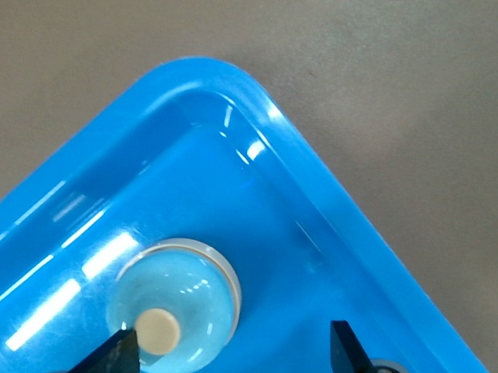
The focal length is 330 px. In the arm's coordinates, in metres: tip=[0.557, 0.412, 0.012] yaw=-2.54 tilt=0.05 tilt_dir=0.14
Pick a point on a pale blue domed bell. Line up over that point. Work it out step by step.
Pale blue domed bell: pixel (176, 305)
Where the gripper would land: (232, 327)
Error right in the picture ≈ -0.022 m
Error up in the picture ≈ 0.019 m
Picture right, in the arm's axes = (cos(yaw), sin(yaw)) = (cos(-2.54), sin(-2.54)) = (-0.824, -0.566)
Picture up, in the arm's axes = (-sin(yaw), cos(yaw)) = (0.566, -0.824)
Move = error right * picture right + error up * picture up = -0.022 * (-0.824, -0.566) + 0.019 * (0.566, -0.824) = (0.029, -0.003) m
New position = tip + move = (0.557, 0.412) + (0.029, -0.003) = (0.586, 0.409) m
Length of the move = sqrt(0.029^2 + (-0.003)^2) = 0.029 m
Lined up before the move (within 0.02 m)? 0.029 >= 0.02, so no
